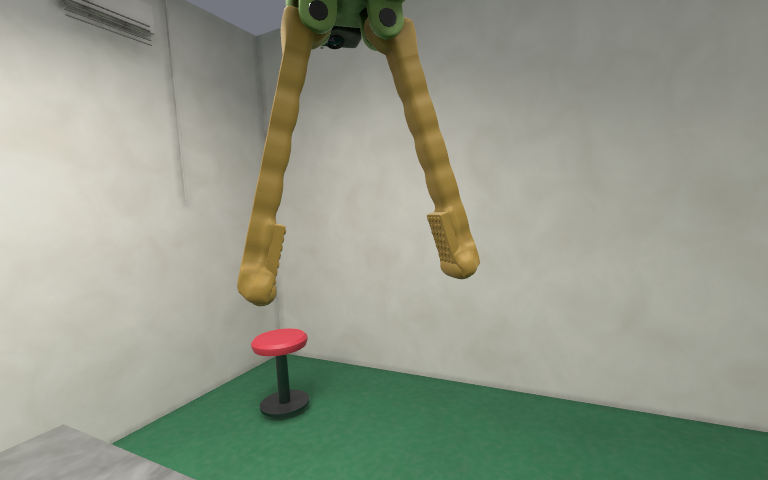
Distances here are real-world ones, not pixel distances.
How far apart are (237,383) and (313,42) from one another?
3377 millimetres

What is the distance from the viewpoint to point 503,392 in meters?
2.705

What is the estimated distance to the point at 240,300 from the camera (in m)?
3.256

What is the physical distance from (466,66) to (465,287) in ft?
5.185

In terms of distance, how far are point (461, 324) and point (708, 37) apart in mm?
2252

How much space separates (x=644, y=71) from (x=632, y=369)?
5.930 ft

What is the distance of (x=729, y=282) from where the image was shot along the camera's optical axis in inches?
83.23

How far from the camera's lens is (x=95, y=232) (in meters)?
2.277

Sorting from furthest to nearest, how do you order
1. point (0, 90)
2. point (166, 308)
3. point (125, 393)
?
point (166, 308) → point (125, 393) → point (0, 90)

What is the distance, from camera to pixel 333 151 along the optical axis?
320.2 cm

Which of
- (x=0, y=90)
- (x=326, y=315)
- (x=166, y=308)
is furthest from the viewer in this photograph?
(x=326, y=315)

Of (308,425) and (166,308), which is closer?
(308,425)

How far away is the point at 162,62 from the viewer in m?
2.659

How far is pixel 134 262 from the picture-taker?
247.6cm

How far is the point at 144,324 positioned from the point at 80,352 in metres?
0.379

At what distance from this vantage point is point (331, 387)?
2.926 metres

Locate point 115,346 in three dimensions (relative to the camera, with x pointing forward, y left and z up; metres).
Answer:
(2.369, 1.691, -0.671)

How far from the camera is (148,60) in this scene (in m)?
2.571

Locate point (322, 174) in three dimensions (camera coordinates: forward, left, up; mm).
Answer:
(3277, 536, 571)

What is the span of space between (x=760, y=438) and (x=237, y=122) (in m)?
4.109

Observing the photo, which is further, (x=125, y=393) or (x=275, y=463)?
(x=125, y=393)

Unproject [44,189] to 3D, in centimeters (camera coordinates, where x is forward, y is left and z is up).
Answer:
(206.0, 185.9, 27.7)
